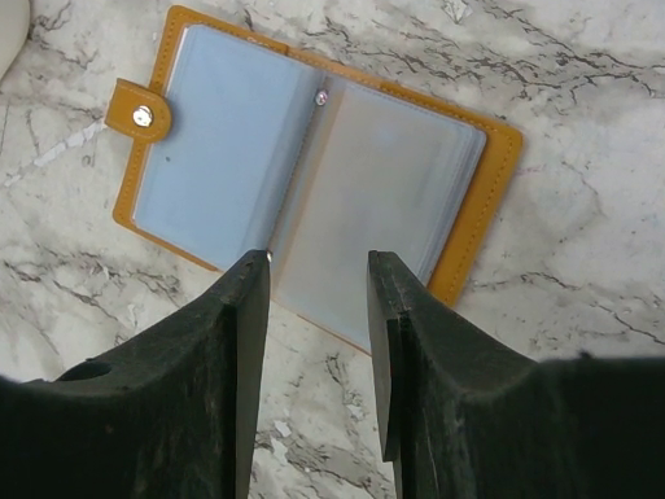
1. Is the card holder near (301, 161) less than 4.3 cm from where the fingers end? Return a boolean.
false
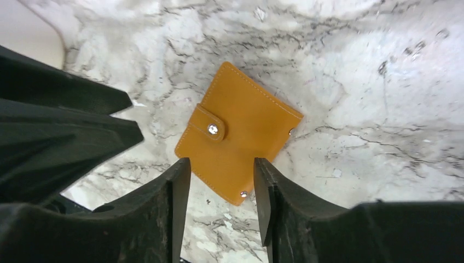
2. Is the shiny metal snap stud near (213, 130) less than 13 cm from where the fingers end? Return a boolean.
true
